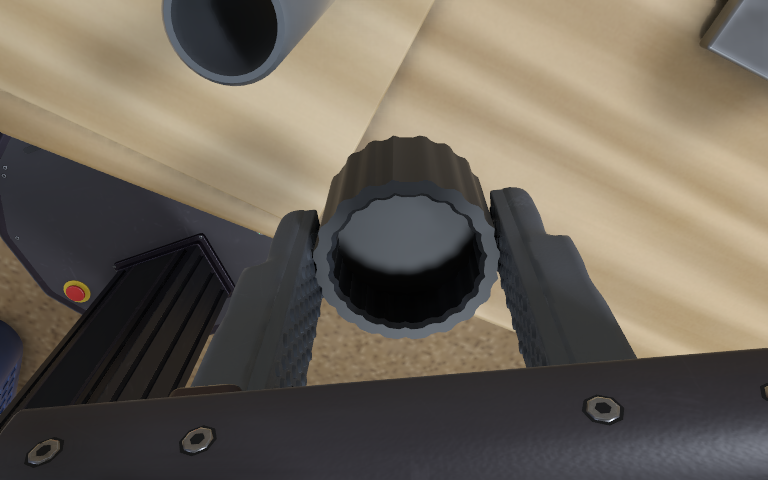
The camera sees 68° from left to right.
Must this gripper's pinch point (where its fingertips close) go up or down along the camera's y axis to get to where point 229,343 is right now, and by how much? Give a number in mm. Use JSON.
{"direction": "down", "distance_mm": 23}

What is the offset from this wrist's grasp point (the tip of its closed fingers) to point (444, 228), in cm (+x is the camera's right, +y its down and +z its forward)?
(1.0, 0.0, -0.8)

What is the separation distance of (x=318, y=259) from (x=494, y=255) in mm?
45

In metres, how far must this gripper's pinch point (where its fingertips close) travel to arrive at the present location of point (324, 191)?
0.14

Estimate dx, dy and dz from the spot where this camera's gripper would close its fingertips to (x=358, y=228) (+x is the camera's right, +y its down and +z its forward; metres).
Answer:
(-0.013, 0.000, -0.008)

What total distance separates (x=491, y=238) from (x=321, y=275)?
0.146ft

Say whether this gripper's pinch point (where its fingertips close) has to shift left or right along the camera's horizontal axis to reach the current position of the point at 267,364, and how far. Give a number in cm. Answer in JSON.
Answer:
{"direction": "left", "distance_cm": 2.8}

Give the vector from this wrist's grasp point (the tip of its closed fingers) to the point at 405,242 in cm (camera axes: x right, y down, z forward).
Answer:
(0.0, 0.4, -0.6)

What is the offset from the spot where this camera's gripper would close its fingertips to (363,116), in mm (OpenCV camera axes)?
(-16, -57, 111)

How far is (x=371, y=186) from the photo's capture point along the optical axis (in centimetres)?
13.4

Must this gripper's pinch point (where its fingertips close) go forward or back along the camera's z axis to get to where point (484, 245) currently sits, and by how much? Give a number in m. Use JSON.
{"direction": "back", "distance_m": 0.022}

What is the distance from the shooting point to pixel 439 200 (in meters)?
0.14

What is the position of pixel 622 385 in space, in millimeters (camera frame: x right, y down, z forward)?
(30, 18, 71)

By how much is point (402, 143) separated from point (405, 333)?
0.172ft

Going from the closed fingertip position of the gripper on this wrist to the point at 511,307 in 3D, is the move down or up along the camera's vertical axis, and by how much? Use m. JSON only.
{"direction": "down", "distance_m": 0.019}

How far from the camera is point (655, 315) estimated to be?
0.34 meters

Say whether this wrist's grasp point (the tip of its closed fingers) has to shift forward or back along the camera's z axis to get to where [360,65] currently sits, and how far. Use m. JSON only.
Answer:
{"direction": "forward", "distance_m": 0.099}

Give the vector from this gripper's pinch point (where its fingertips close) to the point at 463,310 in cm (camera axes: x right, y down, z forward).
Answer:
(1.5, 2.2, -1.2)

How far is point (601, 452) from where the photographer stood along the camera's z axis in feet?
0.21

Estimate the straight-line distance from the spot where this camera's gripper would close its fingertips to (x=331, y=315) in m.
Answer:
1.22
